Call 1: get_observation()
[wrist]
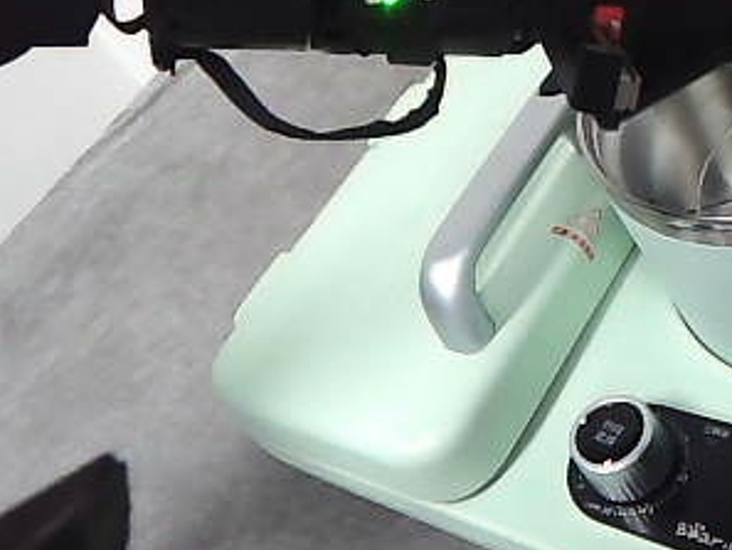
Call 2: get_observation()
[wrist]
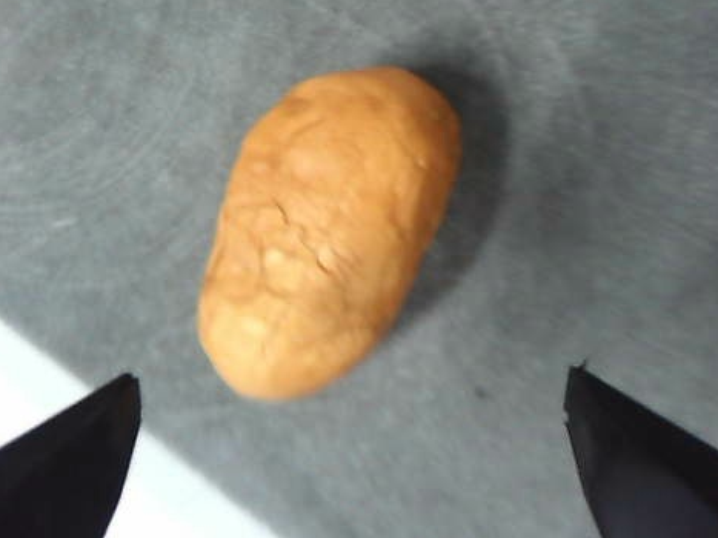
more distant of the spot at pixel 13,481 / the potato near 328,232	the potato near 328,232
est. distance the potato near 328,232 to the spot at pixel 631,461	3.2 inches
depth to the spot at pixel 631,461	3.9 inches
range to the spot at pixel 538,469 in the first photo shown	16.6 inches
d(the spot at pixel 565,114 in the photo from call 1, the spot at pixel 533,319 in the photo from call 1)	3.4 inches
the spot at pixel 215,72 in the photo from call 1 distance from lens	13.8 inches
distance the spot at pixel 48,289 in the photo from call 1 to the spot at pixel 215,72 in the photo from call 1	21.6 inches
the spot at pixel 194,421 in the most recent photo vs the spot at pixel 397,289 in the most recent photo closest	the spot at pixel 397,289 in the most recent photo
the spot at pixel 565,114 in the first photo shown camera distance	17.5 inches
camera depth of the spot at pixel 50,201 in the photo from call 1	37.8 inches
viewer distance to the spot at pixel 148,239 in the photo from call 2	8.8 inches
